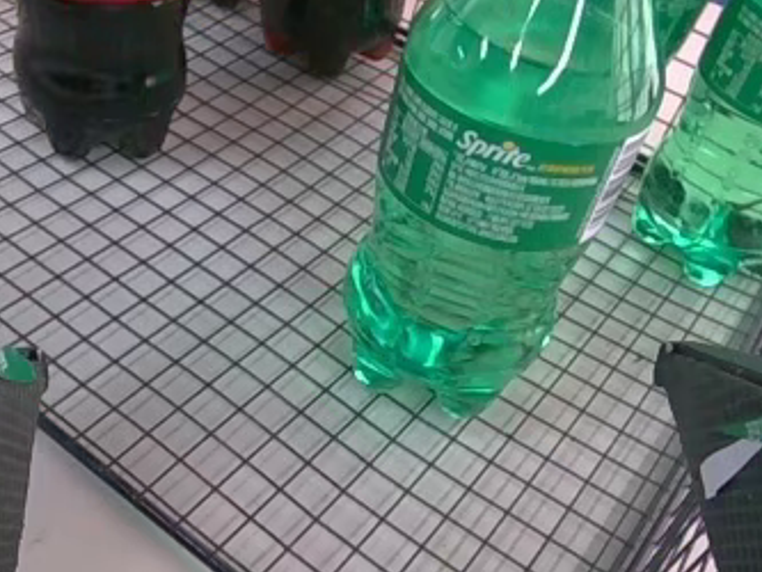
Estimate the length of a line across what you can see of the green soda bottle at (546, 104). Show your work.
True size ~ 5.8 cm
Opposite edges: (404, 57), (640, 136)
Apparent size = sqrt((640 - 404)**2 + (136 - 57)**2) = 249 px
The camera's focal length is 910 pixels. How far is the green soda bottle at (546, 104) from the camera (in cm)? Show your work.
Distance = focal length * true size / apparent size = 910 * 5.8 / 249 = 21.2 cm
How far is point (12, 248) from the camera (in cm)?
30.0
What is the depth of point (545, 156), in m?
0.206
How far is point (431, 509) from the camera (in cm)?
25.8
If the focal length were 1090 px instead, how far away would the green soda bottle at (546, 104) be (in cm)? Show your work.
Distance = focal length * true size / apparent size = 1090 * 5.8 / 249 = 25.4 cm
